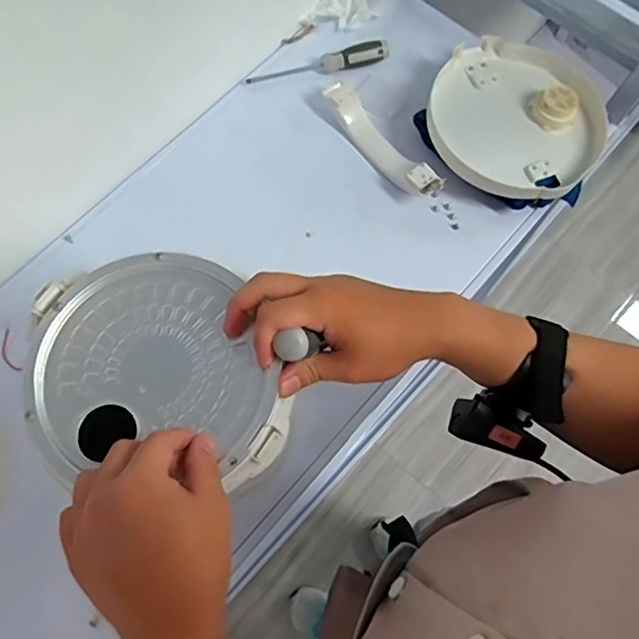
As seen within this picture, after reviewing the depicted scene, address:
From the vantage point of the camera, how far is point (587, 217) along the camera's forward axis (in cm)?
176.1

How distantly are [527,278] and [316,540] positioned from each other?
3.311 feet

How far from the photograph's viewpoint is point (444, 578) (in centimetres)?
36.0

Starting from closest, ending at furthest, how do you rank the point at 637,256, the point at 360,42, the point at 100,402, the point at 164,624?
1. the point at 164,624
2. the point at 100,402
3. the point at 360,42
4. the point at 637,256

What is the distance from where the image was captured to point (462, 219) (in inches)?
27.37

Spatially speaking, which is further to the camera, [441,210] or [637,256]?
[637,256]

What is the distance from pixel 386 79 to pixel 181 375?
0.516 meters

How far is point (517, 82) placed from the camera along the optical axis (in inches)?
28.42

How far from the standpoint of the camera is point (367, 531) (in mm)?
1502

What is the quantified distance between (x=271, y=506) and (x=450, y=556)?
3.691 ft

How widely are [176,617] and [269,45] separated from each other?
71.8cm

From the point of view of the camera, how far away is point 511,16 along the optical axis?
880mm

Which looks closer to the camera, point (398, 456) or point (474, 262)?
point (474, 262)

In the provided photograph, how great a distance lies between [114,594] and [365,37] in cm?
71.4

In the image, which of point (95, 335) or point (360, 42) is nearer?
point (95, 335)

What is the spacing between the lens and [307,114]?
0.742m

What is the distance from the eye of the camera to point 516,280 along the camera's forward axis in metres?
1.801

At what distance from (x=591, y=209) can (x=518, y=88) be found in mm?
1200

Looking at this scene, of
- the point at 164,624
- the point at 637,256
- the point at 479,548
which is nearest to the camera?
the point at 164,624

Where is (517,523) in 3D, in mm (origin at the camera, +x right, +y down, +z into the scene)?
(122, 126, 355)

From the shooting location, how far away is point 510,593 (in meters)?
0.303

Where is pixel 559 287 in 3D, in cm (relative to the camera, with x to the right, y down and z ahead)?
(75.4, -9.9, 180.2)

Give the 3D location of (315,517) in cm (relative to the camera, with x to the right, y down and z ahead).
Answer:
(-1.1, 50.9, 147.6)
